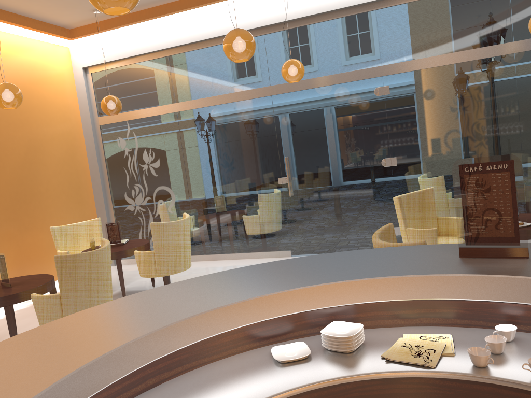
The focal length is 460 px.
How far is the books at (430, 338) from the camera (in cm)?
179.6
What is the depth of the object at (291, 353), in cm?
185.9
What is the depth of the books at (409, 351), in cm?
173.3
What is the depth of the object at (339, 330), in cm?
187.8
